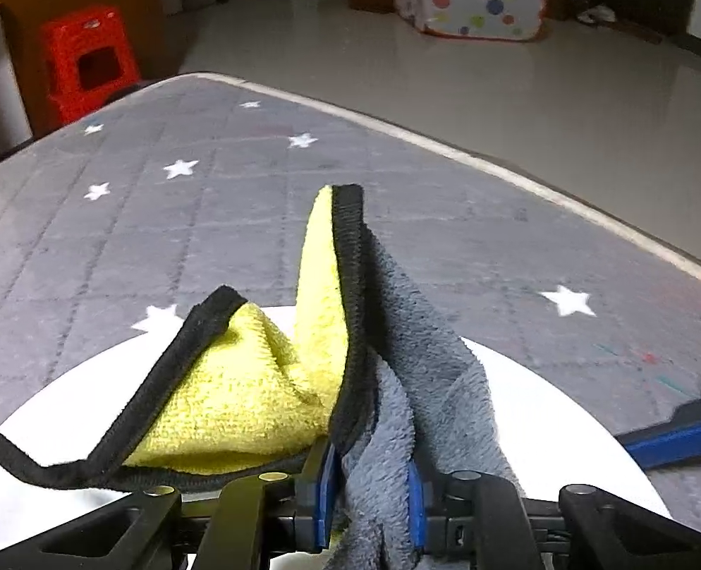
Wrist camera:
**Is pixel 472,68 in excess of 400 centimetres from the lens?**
No

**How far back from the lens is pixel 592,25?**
360.0 centimetres

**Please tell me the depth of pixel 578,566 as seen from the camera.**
6.8 centimetres

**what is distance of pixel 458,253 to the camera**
27.3 centimetres

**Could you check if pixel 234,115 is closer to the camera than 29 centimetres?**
No

